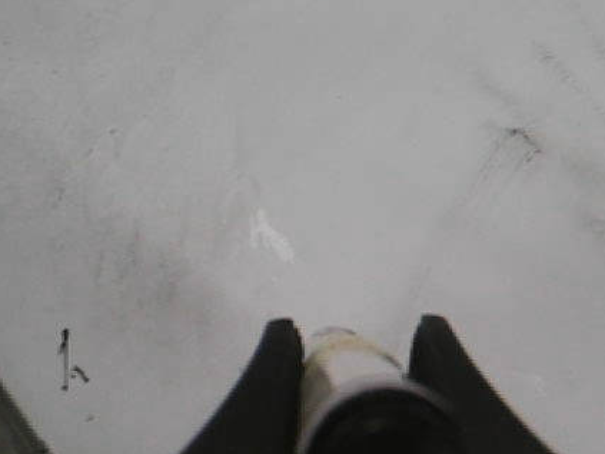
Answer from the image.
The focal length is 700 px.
What depth does the camera see the point at column 471, row 350 at?
Answer: approx. 206 mm
Depth of the point at column 176, row 5 from the viewer?
Answer: approx. 292 mm
What depth does the camera see the point at column 492, row 163 at?
Answer: approx. 215 mm
